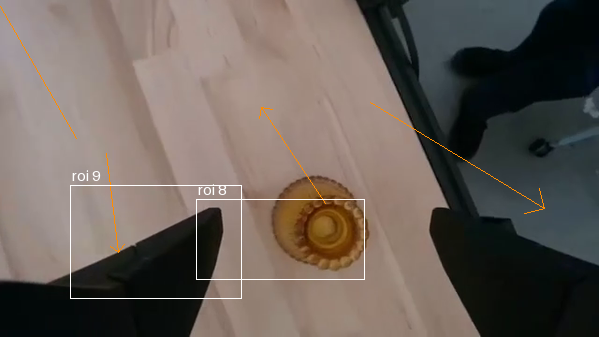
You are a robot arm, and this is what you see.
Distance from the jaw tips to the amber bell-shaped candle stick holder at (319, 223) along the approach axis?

About 0.045 m, forward only.

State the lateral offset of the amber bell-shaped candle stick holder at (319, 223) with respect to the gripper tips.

That's 0.001 m to the left.

